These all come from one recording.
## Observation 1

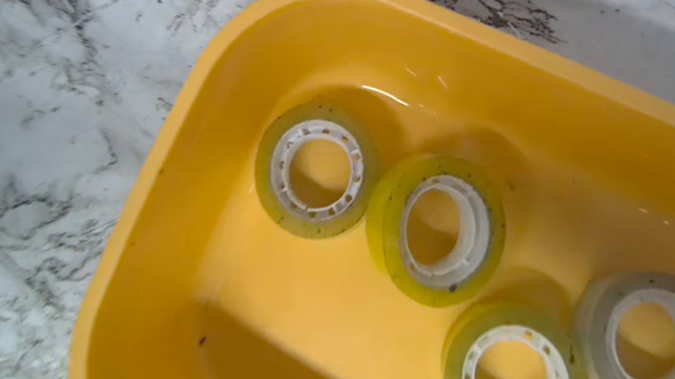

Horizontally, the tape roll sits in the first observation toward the right.
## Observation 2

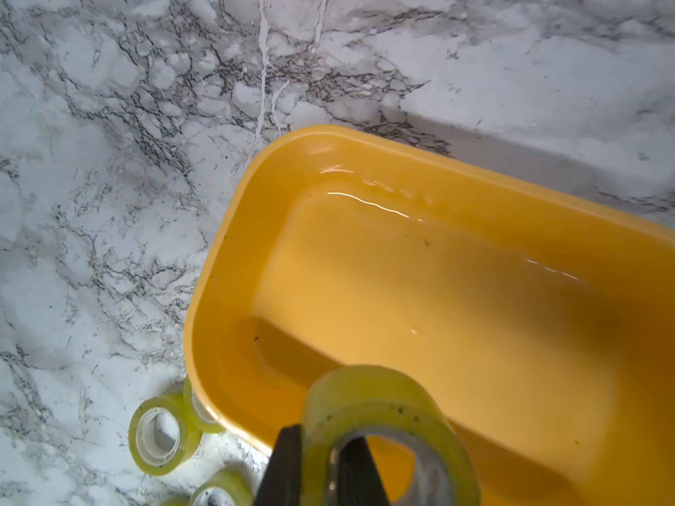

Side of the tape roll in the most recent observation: left.
